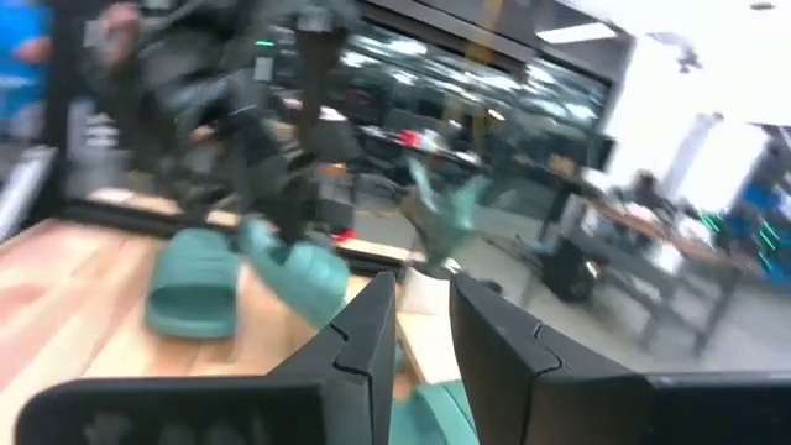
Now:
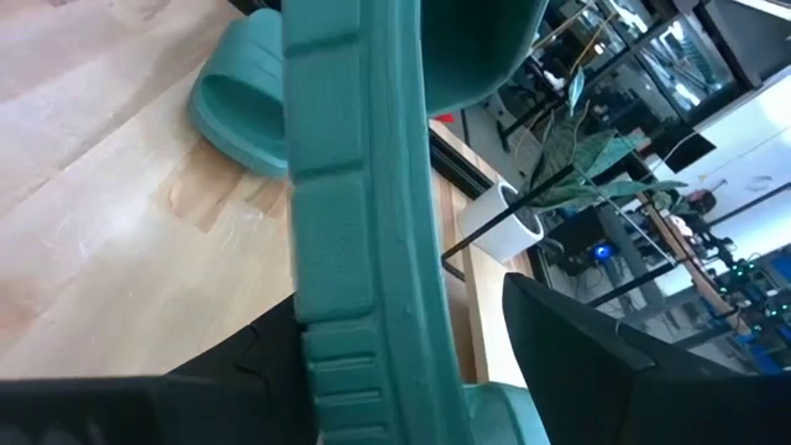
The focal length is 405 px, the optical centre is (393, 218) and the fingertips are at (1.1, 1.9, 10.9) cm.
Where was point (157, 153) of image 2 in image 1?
[135, 356]
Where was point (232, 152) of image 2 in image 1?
[189, 332]
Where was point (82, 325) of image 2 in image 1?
out of view
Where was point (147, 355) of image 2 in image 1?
out of view
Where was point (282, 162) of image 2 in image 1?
[230, 324]
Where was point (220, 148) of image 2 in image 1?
[179, 334]
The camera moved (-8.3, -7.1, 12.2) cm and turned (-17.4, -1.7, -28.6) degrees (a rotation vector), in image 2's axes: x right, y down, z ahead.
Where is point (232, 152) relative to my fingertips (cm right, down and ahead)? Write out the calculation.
In image 1: (189, 332)
Lens distortion: small
With the camera's turn undone = (189, 332) rotated by (17.4, 1.7, 28.6) degrees = (204, 105)
Disparity in y = 105 - 152 = -47 px
Pixels from centre = 105 - 218 = -113 px
Depth = (focal length * move down - pixels from centre * move ahead) / disparity = (405 * (-7.1) - (-113) * 12.2) / (-47) = (-2875.5 - (-1378.6)) / (-47) = -1496.9 / (-47) = 31.8 cm
Right of the camera = (x - centre x) * depth / focal length = (232 - 393) * 31.8 / 405 = -12.6 cm
Down from the camera = (y - centre y) * depth / focal length = (152 - 218) * 31.8 / 405 = -5.2 cm
Offset = (right, down, depth) - fingertips = (-12.6, -5.2, 31.8) - (1.1, 1.9, 10.9) = (-13.7, -7.1, 20.9) cm
If I closed now, would that point be between the fingertips? no
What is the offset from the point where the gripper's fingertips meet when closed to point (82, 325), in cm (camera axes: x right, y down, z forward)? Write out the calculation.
In image 1: out of view, so can't triangulate
Estimated depth ~ 19.7 cm
Right of the camera ~ -15.3 cm
Down from the camera ~ 5.3 cm
Offset = (right, down, depth) - fingertips = (-15.3, 5.3, 19.7) - (1.1, 1.9, 10.9) = (-16.4, 3.4, 8.8) cm
If I closed now, would that point be between the fingertips? no
